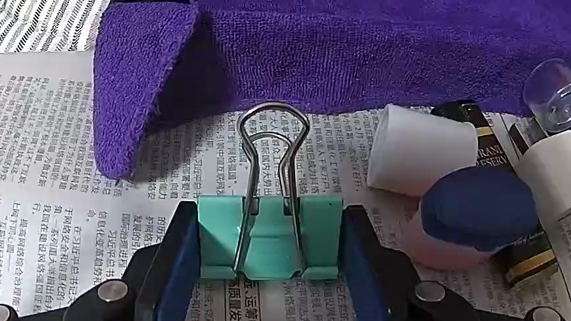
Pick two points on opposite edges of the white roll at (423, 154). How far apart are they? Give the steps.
True span ≈ 2.6 cm
Opposite edges: (414, 196), (433, 115)
Apparent span = sqrt((433 - 414)^2 + (196 - 115)^2) = 83 px
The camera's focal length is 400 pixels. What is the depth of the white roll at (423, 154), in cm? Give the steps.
Distance = focal length * true span / apparent span = 400 * 2.6 / 83 = 12.5 cm
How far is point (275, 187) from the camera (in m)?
0.13
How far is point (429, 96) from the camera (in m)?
0.15
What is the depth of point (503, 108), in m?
0.16
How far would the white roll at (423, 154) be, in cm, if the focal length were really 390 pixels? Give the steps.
Distance = focal length * true span / apparent span = 390 * 2.6 / 83 = 12.2 cm
